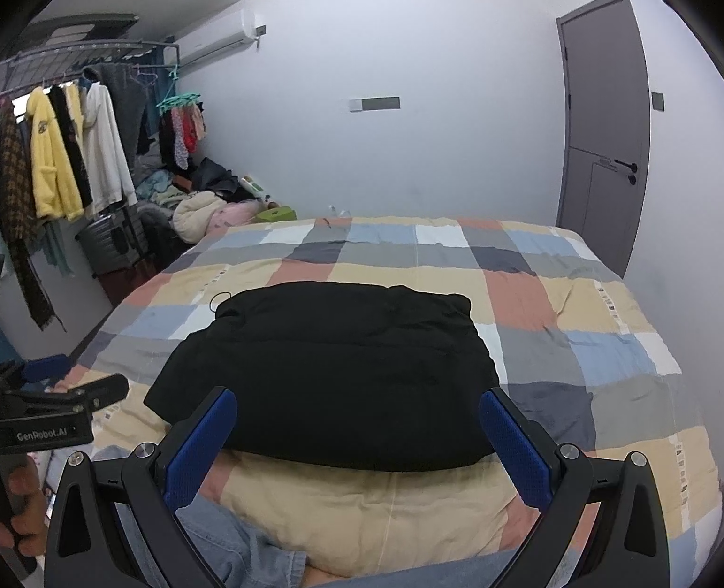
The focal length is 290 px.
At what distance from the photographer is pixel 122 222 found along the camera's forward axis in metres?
1.40

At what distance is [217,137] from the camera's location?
6.221 ft

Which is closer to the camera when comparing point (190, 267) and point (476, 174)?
point (190, 267)

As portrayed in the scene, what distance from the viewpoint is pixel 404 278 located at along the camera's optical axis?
790mm

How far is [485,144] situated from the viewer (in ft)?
5.61

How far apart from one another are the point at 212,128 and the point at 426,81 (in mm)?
1690

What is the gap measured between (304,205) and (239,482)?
2099 millimetres

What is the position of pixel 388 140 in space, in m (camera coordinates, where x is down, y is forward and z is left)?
(-1.080, 1.823, -0.191)

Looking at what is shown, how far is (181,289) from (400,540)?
95.8 centimetres

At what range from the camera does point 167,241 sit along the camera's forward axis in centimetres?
176.0

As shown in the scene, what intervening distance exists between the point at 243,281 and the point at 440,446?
75.7cm

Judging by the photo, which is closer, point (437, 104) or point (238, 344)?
point (238, 344)

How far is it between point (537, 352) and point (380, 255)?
0.57 meters

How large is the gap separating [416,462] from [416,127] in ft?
6.56

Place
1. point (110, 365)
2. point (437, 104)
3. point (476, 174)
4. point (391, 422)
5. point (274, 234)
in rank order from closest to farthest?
point (391, 422) → point (110, 365) → point (274, 234) → point (437, 104) → point (476, 174)

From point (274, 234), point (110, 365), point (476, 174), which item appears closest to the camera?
point (110, 365)

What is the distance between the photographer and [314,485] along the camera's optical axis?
0.34 m

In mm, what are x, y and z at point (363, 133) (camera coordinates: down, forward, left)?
(-1134, 1816, -15)

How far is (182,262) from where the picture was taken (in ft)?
3.48

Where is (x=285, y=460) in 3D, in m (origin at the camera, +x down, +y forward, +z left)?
(0.255, 0.379, 0.116)

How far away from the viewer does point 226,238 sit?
1.20 metres

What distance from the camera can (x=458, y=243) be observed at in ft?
3.12

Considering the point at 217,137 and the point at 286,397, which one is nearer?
the point at 286,397
